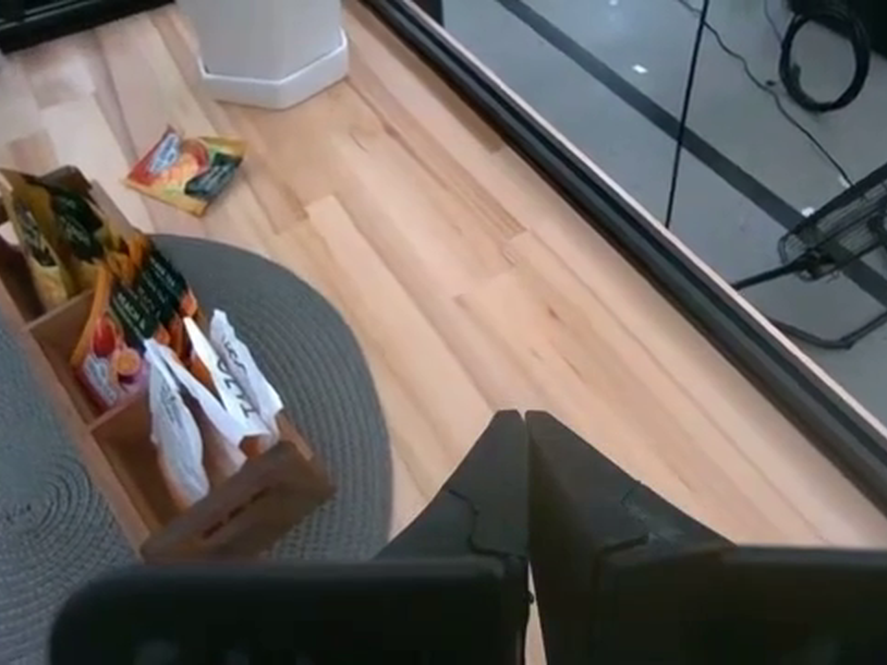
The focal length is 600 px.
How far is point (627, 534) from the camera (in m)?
0.06
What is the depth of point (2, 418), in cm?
33.0
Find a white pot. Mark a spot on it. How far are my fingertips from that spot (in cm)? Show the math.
Where the fingertips would meet: pixel (524, 438), depth ≈ 10.9 cm
White pot: pixel (272, 39), depth ≈ 43.7 cm
Ahead = object depth - fingertip depth = 43.7 - 10.9 = 32.8 cm
Right of the fingertips ≈ -15.3 cm
Down from the fingertips ≈ -23.6 cm
Straight-line distance = √(ahead² + right² + down²) = √(32.8² + (-15.3)² + (-23.6)²) = 43.2 cm
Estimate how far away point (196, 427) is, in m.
0.25
